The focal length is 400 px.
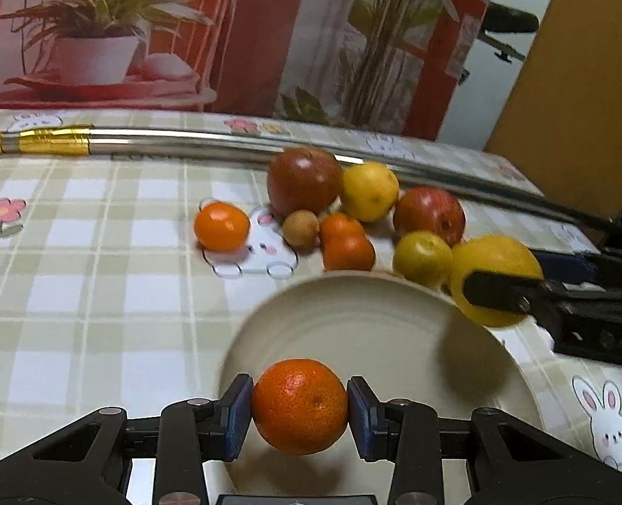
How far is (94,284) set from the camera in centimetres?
22.1

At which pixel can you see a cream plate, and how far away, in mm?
(359, 314), 250 mm

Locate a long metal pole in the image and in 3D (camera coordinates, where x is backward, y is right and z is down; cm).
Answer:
(198, 142), at (-35.3, -10.3, -10.3)

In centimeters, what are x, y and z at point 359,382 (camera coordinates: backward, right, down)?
(-12.8, 1.6, 4.3)

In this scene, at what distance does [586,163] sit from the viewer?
584 mm

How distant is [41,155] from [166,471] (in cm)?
36.5

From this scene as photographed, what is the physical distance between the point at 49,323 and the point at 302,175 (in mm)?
202

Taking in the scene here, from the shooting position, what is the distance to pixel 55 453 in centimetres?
6.8

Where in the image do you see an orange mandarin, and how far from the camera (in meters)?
(300, 405), 0.116 meters

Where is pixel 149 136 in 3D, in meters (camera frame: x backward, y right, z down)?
(-0.339, -0.147, -0.109)

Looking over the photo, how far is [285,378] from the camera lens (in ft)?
0.401

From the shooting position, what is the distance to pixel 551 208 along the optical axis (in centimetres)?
50.4

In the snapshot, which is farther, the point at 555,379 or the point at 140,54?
the point at 140,54

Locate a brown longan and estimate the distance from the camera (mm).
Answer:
(301, 229), 290 mm

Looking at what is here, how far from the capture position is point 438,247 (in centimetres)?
27.6

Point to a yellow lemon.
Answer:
(370,190)

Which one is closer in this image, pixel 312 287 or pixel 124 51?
pixel 312 287

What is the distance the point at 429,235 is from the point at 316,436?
19.8 cm

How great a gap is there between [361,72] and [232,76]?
9.27 inches

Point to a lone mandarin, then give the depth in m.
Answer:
[222, 225], 0.259 m

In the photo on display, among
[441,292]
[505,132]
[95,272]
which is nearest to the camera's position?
[95,272]

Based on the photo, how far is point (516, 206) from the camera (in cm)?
48.1

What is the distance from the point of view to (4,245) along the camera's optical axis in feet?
0.721
